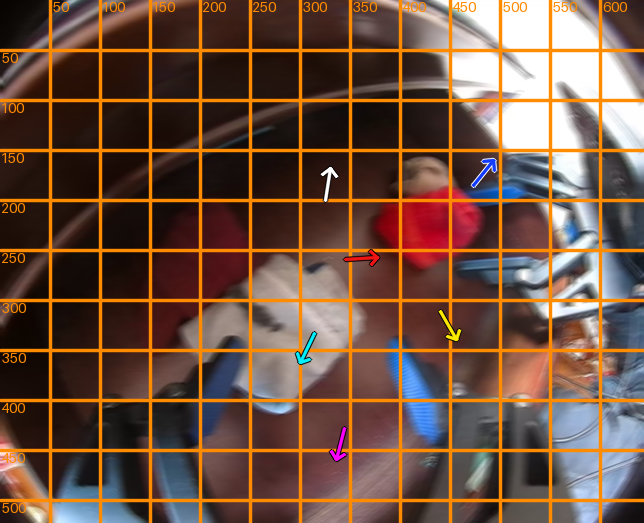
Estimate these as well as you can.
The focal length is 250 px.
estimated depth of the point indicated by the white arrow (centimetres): 20.1
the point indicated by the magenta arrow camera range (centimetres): 12.7
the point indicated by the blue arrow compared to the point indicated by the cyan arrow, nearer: point indicated by the cyan arrow
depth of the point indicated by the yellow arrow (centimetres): 18.2
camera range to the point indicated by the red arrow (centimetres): 18.5
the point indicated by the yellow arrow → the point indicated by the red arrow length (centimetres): 10.0
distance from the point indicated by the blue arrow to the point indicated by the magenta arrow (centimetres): 29.9
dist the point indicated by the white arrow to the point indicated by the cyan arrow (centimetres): 15.6
